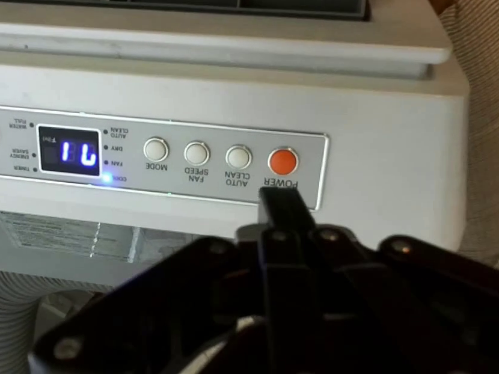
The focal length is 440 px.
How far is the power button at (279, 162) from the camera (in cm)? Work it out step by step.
Actual size ≈ 1.7 cm
Opposite edges: (268, 162), (297, 162)
Apparent size = 297 - 268 = 29 px
Distance from the camera = focal length × actual size / apparent size = 440 × 1.7 / 29 = 25.8 cm
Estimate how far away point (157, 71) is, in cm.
26.1
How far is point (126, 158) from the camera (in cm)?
27.7
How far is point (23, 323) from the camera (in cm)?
76.0
